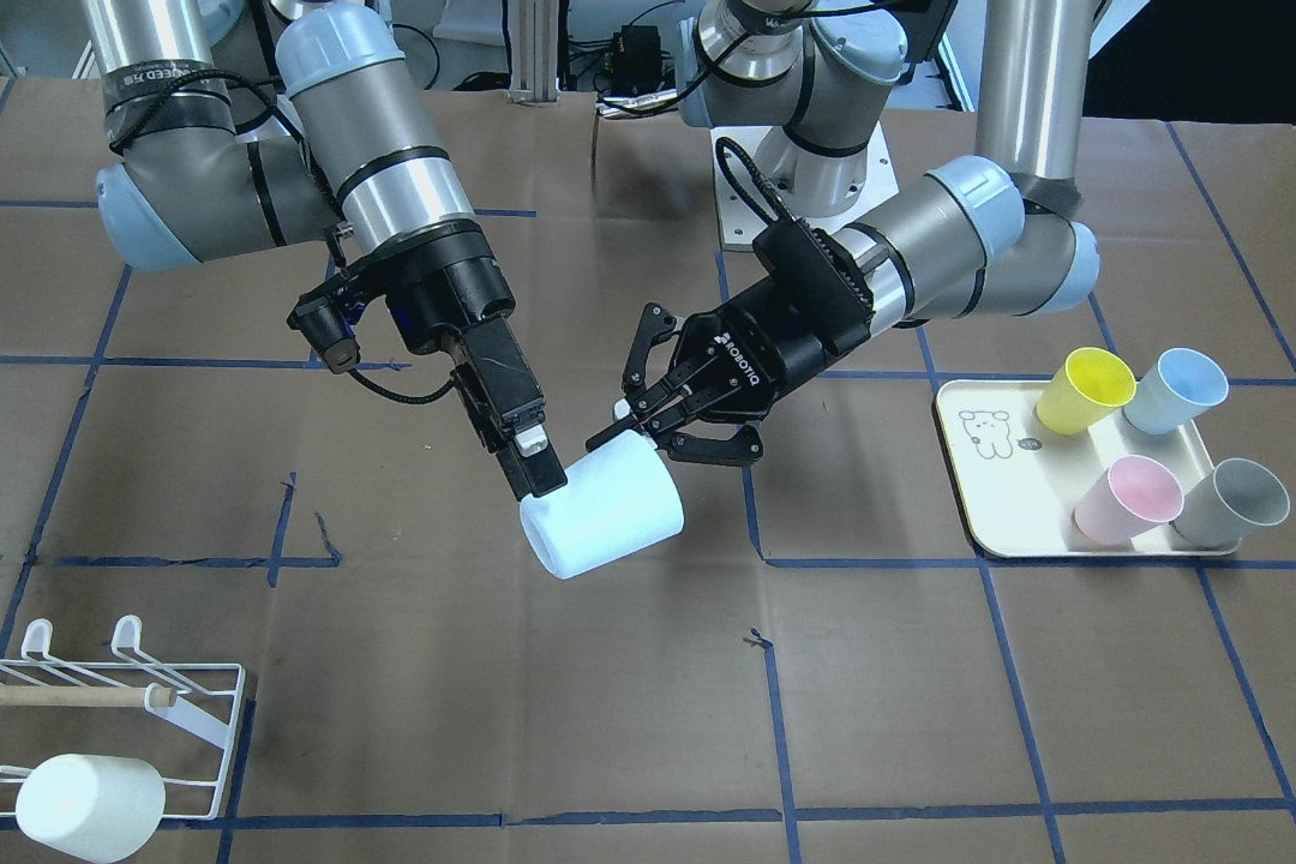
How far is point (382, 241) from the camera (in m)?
0.505
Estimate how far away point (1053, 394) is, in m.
0.928
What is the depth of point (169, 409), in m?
0.921
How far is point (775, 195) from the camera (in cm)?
110.0
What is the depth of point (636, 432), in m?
0.532
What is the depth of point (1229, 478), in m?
0.880
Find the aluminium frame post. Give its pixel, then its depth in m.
(534, 24), 1.093 m
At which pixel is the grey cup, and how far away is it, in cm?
(1237, 499), 88.2 cm
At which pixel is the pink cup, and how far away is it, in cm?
(1138, 495), 88.0 cm
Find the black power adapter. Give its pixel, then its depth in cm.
(641, 63), 221.8 cm
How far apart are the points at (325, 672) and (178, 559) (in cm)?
19.5
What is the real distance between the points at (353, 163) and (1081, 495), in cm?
80.1
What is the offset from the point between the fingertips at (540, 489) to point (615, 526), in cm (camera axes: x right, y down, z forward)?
4.7, 2.2, -1.6
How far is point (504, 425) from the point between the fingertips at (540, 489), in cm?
7.1
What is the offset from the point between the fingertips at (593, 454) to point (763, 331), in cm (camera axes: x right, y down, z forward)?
10.8, -7.8, -1.7
